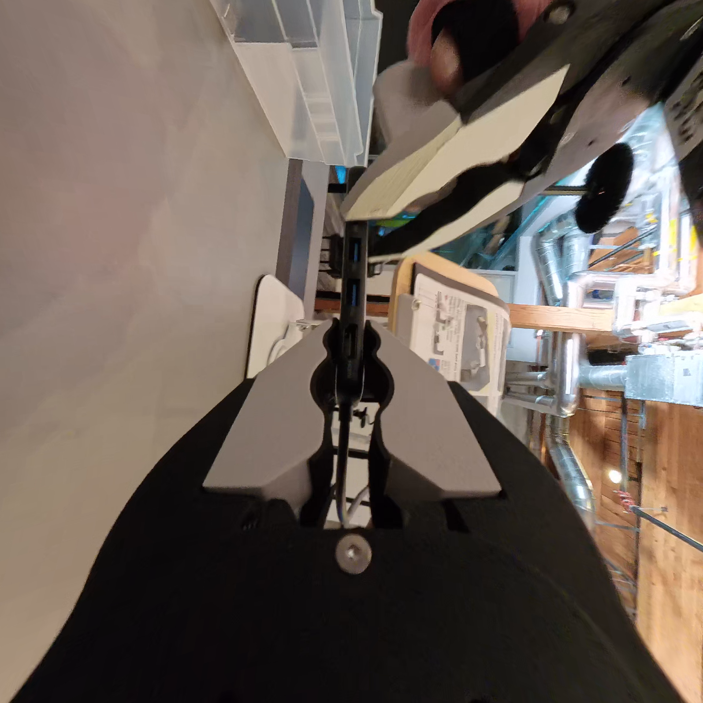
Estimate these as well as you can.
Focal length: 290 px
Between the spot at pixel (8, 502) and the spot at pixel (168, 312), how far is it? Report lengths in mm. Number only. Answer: 125
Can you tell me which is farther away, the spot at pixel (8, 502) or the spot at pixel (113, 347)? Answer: spot at pixel (113, 347)
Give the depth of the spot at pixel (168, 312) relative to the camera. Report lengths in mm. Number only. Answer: 209
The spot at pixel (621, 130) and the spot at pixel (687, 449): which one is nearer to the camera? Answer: spot at pixel (621, 130)
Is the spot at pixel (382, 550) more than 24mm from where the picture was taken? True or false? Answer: true
